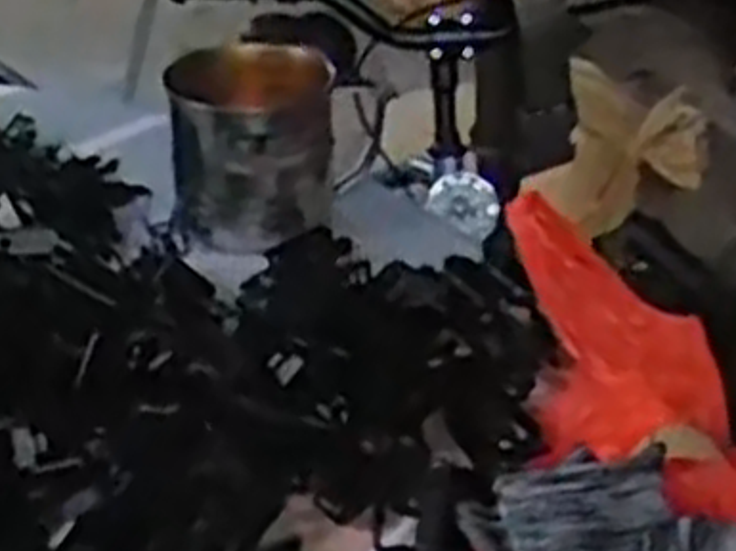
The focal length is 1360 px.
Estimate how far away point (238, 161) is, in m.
0.71
